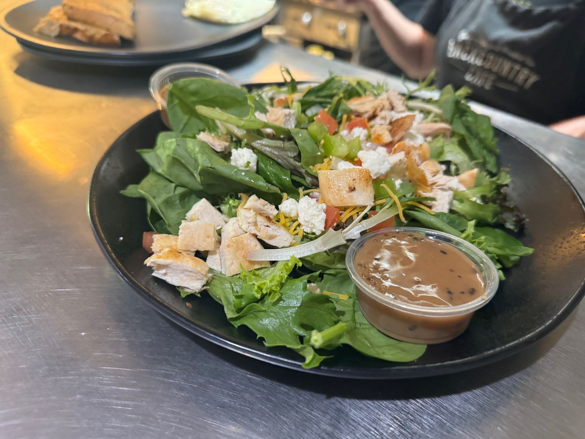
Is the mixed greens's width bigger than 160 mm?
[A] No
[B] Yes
B
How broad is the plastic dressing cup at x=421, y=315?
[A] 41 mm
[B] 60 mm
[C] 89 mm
B
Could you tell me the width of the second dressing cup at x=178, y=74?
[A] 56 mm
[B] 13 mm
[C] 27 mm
A
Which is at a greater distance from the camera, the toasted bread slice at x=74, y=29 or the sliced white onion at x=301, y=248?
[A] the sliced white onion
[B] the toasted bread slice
B
